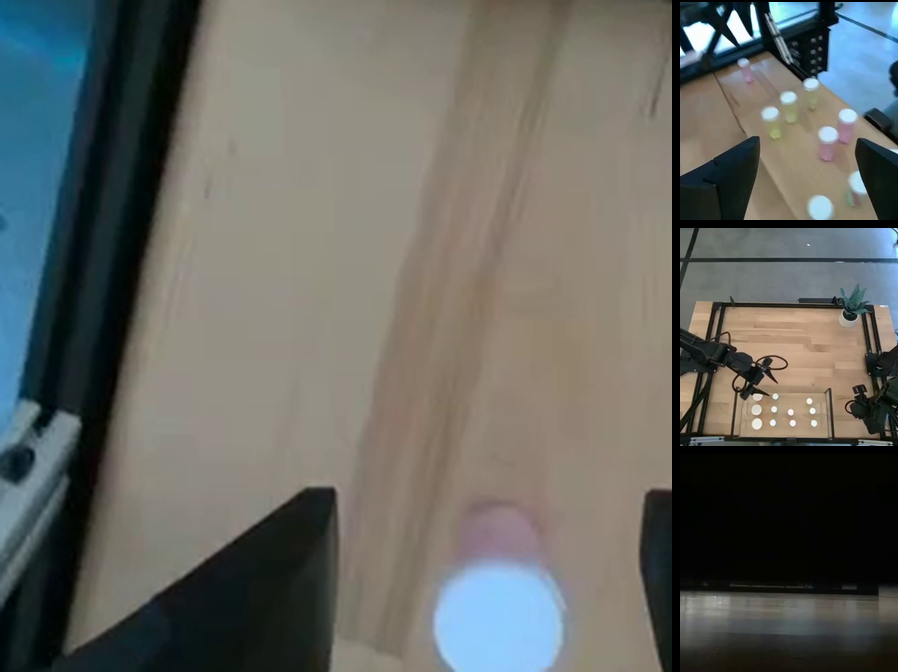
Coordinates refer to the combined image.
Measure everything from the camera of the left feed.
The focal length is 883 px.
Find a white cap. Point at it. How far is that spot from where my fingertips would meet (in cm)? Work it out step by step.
Where the fingertips would meet: pixel (511, 518), depth ≈ 10.9 cm
White cap: pixel (502, 621), depth ≈ 18.1 cm
Ahead = object depth - fingertip depth = 18.1 - 10.9 = 7.2 cm
Right of the fingertips ≈ 0.5 cm
Down from the fingertips ≈ 3.4 cm
Distance = √(ahead² + right² + down²) = √(7.2² + 0.5² + 3.4²) = 8.0 cm
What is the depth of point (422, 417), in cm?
24.5
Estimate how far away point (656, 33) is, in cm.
22.5
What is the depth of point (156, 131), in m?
0.25
